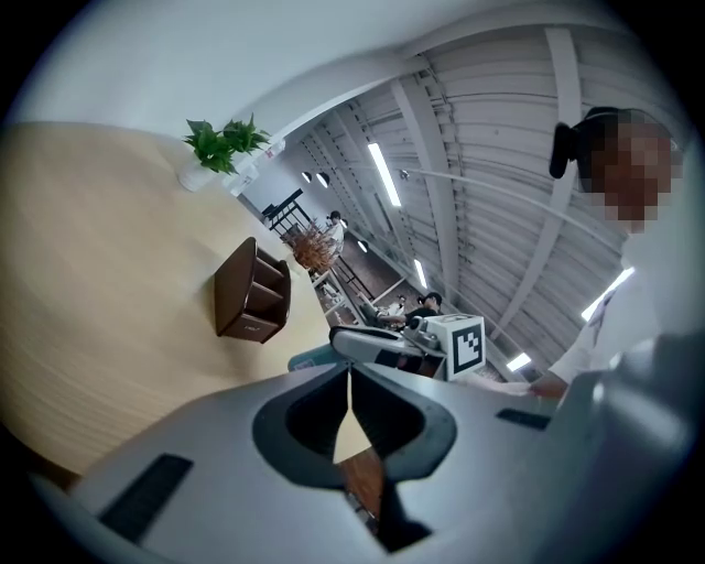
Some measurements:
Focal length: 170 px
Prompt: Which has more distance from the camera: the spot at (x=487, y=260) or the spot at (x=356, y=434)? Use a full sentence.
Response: Of the spot at (x=356, y=434) and the spot at (x=487, y=260), the more distant from the viewpoint is the spot at (x=487, y=260).

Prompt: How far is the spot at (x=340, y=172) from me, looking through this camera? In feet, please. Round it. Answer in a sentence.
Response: The distance from the camera to the spot at (x=340, y=172) comes out to 14 feet.

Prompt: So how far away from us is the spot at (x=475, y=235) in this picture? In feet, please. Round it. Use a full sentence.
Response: The camera sees the spot at (x=475, y=235) at a depth of 8 feet.

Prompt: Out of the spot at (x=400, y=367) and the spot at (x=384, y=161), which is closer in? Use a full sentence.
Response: Of the spot at (x=400, y=367) and the spot at (x=384, y=161), the camera is closer to the spot at (x=400, y=367).

